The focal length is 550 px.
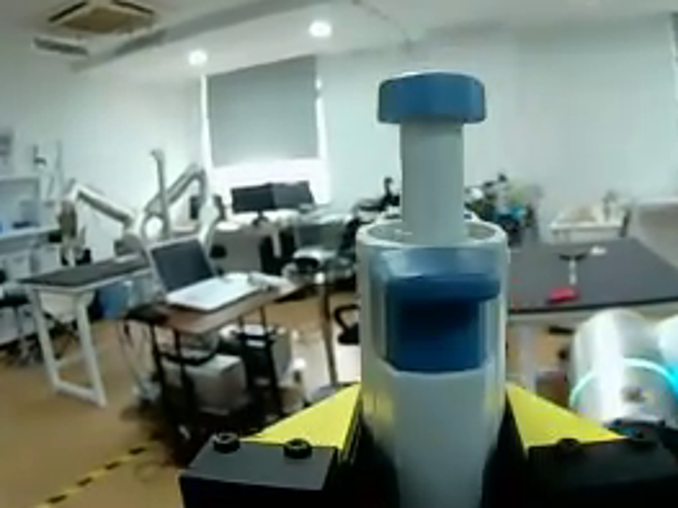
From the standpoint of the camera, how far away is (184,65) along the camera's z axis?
537.4cm

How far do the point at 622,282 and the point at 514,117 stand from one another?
3455 millimetres

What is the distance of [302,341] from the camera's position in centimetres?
394.0

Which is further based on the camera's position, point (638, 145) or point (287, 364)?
point (638, 145)

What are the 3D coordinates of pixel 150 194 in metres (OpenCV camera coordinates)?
(-2.134, -0.612, 5.909)

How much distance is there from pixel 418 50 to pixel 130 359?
153.62 inches

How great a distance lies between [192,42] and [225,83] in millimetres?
1504

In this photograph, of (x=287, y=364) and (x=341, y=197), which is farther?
(x=341, y=197)

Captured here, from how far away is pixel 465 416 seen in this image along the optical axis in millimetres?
84

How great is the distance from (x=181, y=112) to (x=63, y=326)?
118.86 inches

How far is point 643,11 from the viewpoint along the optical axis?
415.3cm

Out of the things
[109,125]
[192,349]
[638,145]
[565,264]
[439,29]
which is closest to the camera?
[565,264]

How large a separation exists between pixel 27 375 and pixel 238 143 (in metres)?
3.595

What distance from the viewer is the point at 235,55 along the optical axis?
5295 mm

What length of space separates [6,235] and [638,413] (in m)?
4.863

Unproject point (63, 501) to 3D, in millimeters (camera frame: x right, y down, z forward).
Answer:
(-1223, 1089, 1989)

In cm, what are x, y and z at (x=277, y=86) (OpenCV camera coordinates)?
(-71.5, -182.2, 583.5)

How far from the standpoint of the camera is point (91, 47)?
4537 millimetres

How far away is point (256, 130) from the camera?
6.020m

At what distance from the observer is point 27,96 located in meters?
4.550

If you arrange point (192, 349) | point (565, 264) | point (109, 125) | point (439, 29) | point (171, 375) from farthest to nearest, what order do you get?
point (109, 125), point (439, 29), point (192, 349), point (171, 375), point (565, 264)

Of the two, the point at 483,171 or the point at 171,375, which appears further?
the point at 483,171

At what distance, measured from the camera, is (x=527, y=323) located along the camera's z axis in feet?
5.506
